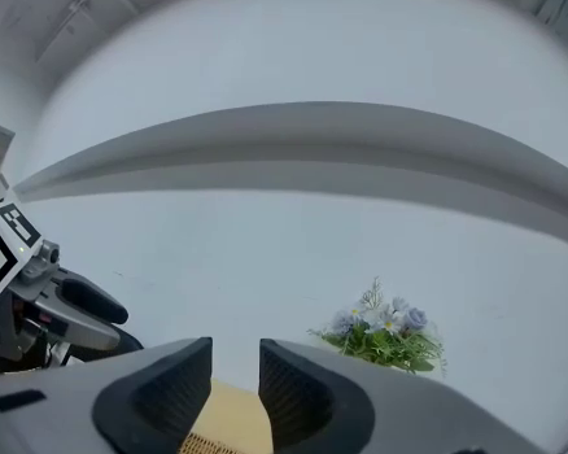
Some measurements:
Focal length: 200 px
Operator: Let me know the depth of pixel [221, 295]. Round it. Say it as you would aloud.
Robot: twenty inches
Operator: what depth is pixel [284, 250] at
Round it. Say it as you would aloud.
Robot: twenty inches
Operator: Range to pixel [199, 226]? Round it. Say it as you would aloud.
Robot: twenty-three inches
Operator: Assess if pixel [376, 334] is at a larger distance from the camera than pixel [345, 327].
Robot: nope
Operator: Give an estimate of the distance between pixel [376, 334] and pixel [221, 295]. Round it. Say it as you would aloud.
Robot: sixteen inches
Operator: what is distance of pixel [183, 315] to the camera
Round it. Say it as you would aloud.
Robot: twenty inches
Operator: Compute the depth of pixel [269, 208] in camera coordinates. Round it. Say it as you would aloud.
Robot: twenty-two inches
